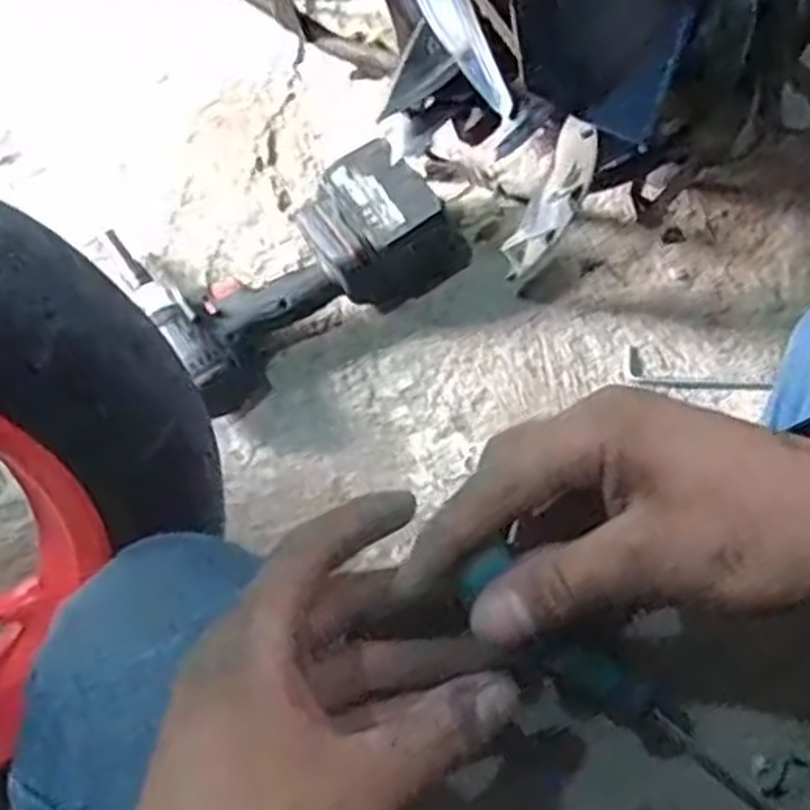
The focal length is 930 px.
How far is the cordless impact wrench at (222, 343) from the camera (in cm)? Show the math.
Opposite edges: (159, 331), (414, 169)
Real size across the line of sight: about 25.7 cm
Apparent size = sqrt((414 - 159)^2 + (331 - 169)^2) = 302 px
Distance from the camera = focal length * real size / apparent size = 930 * 25.7 / 302 = 79.1 cm
